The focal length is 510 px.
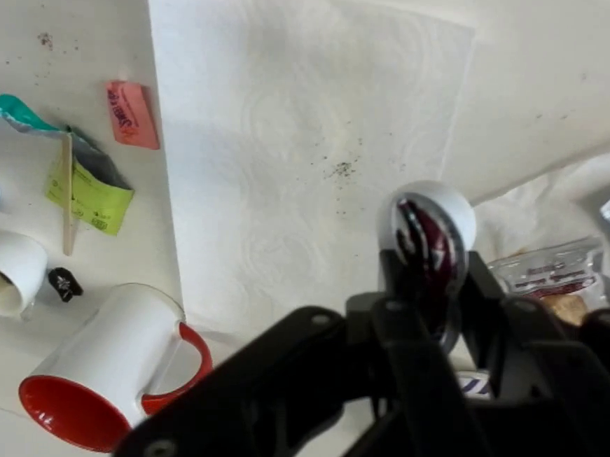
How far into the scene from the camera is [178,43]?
12.02 inches

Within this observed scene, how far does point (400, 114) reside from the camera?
29.6 centimetres

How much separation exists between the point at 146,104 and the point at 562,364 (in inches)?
11.97

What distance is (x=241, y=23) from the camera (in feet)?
0.950

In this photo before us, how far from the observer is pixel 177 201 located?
37.8 centimetres

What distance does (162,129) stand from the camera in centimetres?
34.2

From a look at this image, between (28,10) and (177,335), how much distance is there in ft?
0.889

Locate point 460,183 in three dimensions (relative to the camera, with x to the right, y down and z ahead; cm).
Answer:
(9.6, -2.8, 31.2)

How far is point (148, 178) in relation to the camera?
377 millimetres

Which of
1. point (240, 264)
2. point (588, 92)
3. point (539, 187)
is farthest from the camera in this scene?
point (240, 264)

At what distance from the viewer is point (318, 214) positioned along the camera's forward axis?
35.2 cm

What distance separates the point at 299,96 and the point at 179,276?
19.8cm

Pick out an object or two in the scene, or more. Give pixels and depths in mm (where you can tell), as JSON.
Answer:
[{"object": "white cup", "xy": [22, 264], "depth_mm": 427}, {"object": "green wrapper", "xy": [99, 193], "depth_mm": 381}, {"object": "small white container", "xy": [459, 206]}]

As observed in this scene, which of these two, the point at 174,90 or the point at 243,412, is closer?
the point at 243,412

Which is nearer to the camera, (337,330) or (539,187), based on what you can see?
(337,330)

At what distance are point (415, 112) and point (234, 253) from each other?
178mm

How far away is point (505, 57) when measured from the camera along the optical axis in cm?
26.4

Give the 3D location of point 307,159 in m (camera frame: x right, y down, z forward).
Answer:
(0.002, -0.044, 0.329)
